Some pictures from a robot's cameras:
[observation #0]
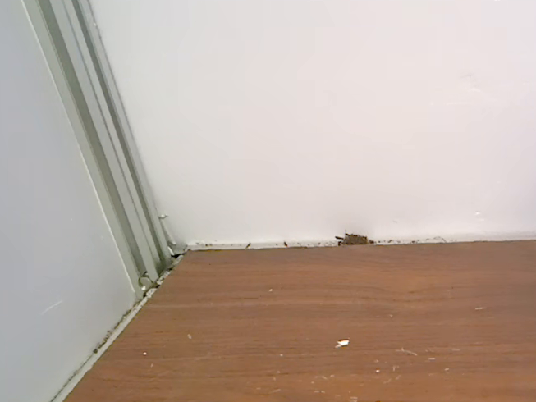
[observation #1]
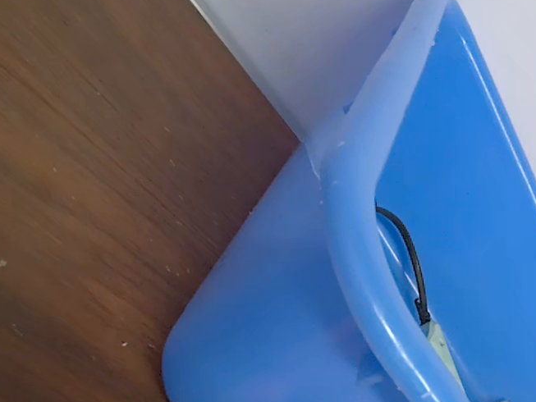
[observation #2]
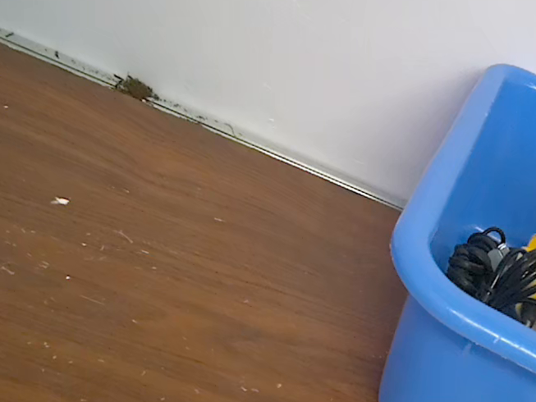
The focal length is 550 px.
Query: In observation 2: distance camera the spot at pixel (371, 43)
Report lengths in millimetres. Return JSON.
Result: {"result_mm": 465}
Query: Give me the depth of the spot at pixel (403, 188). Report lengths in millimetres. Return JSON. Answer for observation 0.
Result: {"result_mm": 481}
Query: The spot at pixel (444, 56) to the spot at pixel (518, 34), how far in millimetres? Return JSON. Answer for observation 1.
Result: {"result_mm": 54}
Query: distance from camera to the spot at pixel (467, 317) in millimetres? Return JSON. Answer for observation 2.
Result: {"result_mm": 207}
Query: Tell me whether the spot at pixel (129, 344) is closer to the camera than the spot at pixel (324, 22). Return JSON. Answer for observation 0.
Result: {"result": true}
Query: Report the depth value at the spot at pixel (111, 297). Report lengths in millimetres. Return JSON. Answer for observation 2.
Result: {"result_mm": 348}
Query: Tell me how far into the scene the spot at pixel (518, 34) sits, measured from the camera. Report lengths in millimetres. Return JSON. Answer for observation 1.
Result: {"result_mm": 369}
